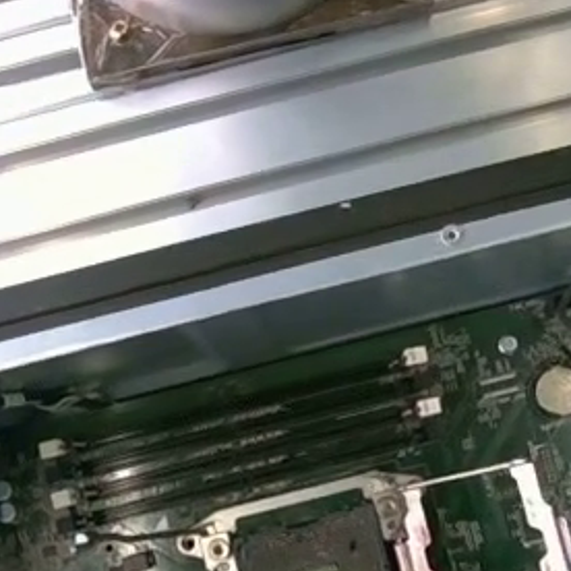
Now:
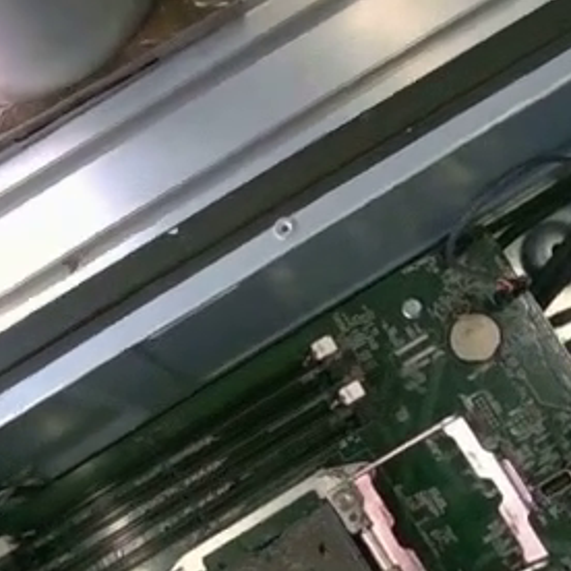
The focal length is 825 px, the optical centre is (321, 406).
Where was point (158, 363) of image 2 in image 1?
[264, 324]
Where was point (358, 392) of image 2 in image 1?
[435, 408]
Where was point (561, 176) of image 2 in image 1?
out of view
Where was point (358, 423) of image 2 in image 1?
[425, 437]
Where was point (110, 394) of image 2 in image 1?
[210, 337]
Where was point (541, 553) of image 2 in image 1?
out of view
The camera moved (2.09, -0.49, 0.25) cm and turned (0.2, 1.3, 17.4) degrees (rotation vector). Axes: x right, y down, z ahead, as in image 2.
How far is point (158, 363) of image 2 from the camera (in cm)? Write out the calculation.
In image 1: (264, 324)
Lens distortion: small
Corrected for the turn = (264, 324) rotated by (-0.2, -1.3, -17.4) degrees = (224, 350)
Parallax in x = 224 − 158 = 66 px
Pixels from centre = 224 − 321 = -97 px
Depth = (focal length × move right − pixels from centre × move ahead) / parallax = (825 × 2.09 − (-97) × 0.25) / 66 = (1724.25 − (-24.25)) / 66 = 1748.5 / 66 = 26.5 cm
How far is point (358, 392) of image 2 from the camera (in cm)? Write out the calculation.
In image 1: (435, 408)
Lens distortion: small
Corrected for the turn = (435, 408) rotated by (-0.2, -1.3, -17.4) degrees = (412, 380)
Parallax in x = 412 − 358 = 54 px
Pixels from centre = 412 − 321 = 91 px
Depth = (focal length × move right − pixels from centre × move ahead) / parallax = (825 × 2.09 − 91 × 0.25) / 54 = (1724.25 − 22.75) / 54 = 1701.5 / 54 = 31.5 cm
